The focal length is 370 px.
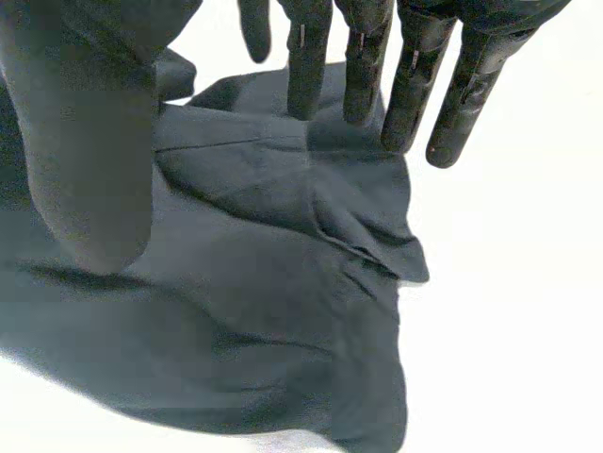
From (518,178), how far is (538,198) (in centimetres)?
3.8

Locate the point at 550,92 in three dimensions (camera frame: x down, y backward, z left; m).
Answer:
(-0.196, -0.548, -0.377)

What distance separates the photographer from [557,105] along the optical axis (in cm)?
54.5

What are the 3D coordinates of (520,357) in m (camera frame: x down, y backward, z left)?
(0.104, -0.286, -0.173)

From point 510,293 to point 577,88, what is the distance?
37.8 cm

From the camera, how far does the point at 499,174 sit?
0.492 metres

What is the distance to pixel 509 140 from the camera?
1.898 ft

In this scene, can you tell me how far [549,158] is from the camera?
0.558 metres

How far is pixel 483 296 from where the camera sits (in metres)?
0.328

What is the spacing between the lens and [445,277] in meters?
0.334

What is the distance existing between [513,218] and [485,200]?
37mm

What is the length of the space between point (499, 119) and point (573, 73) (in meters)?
0.108

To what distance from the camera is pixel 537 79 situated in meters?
0.557

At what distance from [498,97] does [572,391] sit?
18.81 inches

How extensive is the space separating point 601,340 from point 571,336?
0.103 feet

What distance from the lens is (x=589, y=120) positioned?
52.3cm

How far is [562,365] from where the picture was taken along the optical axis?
0.293 metres

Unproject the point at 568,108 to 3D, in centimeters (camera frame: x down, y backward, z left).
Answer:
(-16.8, -53.6, -39.5)
